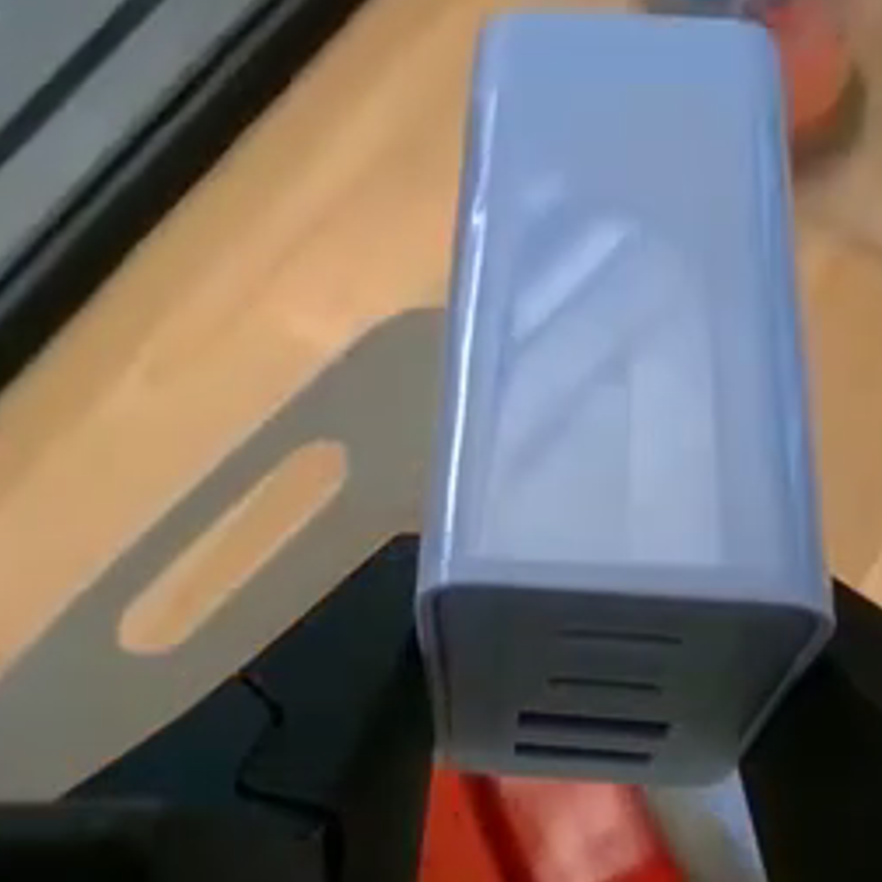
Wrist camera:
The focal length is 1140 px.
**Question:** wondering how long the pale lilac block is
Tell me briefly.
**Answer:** Estimated 6.9 cm.

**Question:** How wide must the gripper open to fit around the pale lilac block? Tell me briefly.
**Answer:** 2.6 cm wide.

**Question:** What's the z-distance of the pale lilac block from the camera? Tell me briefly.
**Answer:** Close to 8.2 cm.

